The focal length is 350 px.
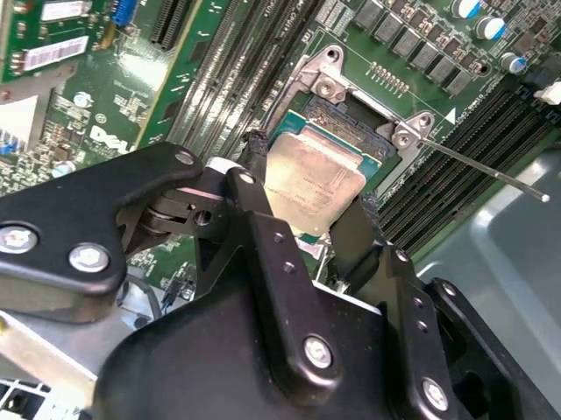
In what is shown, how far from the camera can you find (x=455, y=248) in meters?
0.20

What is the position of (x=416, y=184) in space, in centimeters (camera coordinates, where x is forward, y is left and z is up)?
(18.6, -7.4, 1.3)

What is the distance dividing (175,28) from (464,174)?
157mm

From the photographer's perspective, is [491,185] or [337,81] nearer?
[337,81]

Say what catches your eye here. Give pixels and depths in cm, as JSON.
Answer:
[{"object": "thin locking lever", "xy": [491, 171], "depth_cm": 12.7}, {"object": "cpu", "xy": [309, 188], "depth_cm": 14.5}]

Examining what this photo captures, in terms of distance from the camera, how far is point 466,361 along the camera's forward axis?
9.4 centimetres

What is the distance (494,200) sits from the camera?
0.632ft

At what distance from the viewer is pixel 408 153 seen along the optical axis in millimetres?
178

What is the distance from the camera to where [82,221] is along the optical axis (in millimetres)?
66

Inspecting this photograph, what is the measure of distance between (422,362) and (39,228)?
0.08 meters

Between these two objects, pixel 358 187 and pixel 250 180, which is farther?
pixel 358 187

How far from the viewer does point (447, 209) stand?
0.642 ft

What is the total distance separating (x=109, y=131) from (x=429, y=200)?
17.7 centimetres

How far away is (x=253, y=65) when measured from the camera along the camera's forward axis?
158mm

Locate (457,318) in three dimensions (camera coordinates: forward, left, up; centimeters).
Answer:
(10.2, -5.2, -3.2)

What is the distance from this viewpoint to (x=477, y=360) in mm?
92

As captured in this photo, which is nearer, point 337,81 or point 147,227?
point 147,227

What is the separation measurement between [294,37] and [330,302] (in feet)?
0.39
